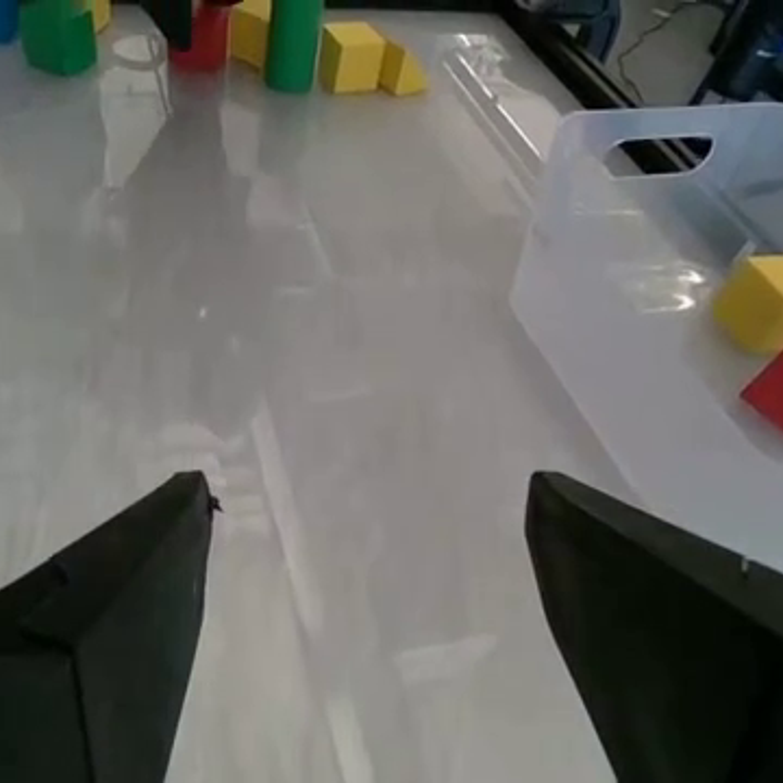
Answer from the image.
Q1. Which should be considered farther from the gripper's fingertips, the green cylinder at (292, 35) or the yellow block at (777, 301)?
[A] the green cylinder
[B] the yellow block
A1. [A] the green cylinder

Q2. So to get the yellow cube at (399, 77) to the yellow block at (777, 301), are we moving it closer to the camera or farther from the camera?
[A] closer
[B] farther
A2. [A] closer

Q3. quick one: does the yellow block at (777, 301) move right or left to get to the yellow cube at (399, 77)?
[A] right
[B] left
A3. [B] left

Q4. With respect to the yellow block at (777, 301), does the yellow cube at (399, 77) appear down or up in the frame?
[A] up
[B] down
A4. [A] up

